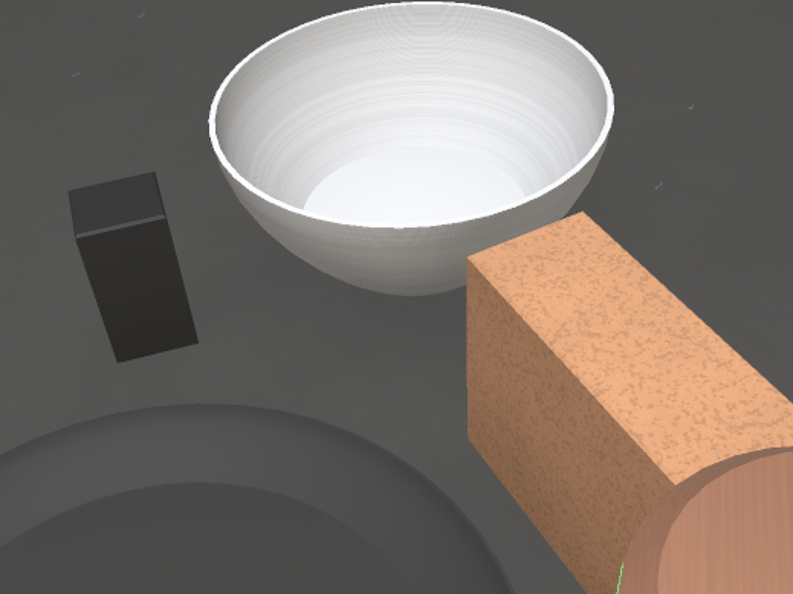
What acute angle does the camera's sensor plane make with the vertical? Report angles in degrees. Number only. 42
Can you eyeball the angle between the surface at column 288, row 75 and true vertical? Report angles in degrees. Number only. 18
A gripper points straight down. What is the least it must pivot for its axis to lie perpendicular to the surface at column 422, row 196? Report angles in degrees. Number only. 0
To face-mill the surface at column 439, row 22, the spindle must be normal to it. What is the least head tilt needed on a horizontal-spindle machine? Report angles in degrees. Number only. 10
